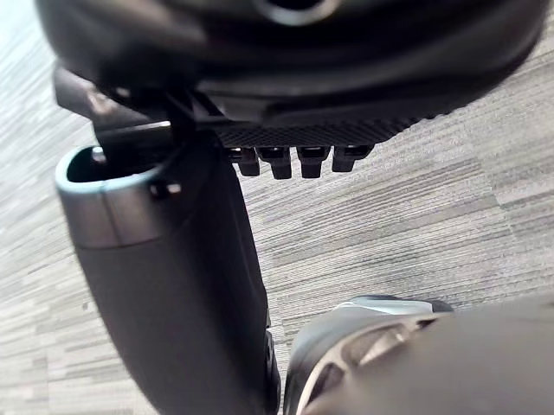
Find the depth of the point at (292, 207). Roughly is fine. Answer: Estimated at 67 cm.
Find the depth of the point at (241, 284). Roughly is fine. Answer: Estimated at 7 cm.
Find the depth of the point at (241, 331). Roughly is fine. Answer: Estimated at 7 cm.
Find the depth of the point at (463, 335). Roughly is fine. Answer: Estimated at 14 cm.
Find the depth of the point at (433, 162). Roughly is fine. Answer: Estimated at 56 cm.
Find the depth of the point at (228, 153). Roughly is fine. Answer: Estimated at 8 cm.
